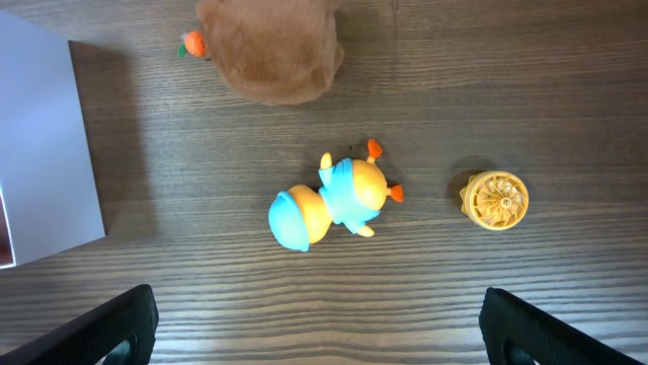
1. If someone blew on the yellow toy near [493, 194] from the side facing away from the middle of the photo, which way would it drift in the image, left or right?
left
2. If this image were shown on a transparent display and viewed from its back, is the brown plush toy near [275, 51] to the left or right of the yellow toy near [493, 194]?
right
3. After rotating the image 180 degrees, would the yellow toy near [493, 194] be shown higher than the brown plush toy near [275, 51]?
yes
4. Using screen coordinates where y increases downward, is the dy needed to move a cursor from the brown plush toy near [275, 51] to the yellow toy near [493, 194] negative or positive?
positive
